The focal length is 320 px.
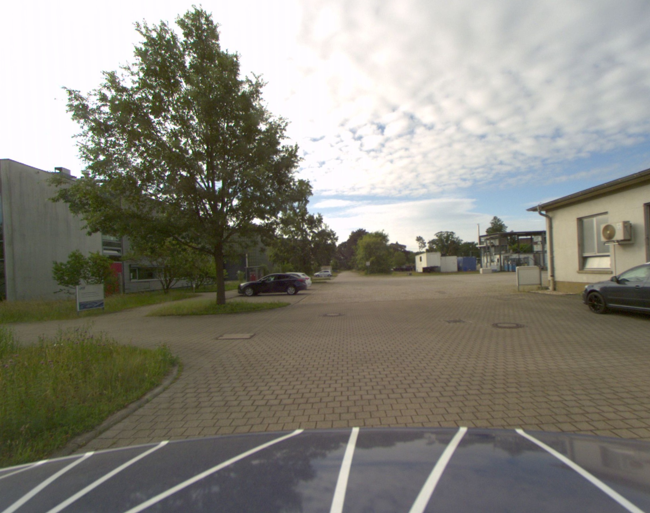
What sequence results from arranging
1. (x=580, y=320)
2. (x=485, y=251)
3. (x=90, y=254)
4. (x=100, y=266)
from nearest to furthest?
1. (x=580, y=320)
2. (x=100, y=266)
3. (x=90, y=254)
4. (x=485, y=251)

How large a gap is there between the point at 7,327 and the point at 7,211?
9310 millimetres

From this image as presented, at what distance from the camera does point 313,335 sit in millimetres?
8563

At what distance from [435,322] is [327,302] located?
700cm

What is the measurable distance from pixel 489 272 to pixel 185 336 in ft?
163

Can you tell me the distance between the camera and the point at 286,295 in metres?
22.2

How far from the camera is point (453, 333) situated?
8523 millimetres

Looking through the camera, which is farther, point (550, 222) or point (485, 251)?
point (485, 251)

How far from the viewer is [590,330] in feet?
24.6

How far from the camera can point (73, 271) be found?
1884cm

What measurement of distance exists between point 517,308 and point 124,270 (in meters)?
27.3

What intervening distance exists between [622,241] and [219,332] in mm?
13471

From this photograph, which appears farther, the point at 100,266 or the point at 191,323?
the point at 100,266

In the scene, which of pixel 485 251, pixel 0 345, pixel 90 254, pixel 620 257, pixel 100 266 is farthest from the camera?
pixel 485 251

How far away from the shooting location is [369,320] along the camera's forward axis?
1111cm

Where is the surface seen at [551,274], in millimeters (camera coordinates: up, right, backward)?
(-864, 11050, -14376)

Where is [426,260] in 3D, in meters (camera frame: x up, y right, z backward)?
(-0.82, 17.91, -53.45)

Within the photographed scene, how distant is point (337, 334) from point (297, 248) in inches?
1266

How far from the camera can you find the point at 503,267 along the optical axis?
53.1m

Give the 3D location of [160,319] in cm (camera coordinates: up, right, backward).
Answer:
(-233, -594, -1230)

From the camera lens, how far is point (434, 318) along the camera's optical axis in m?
10.9

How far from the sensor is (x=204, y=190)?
12528mm
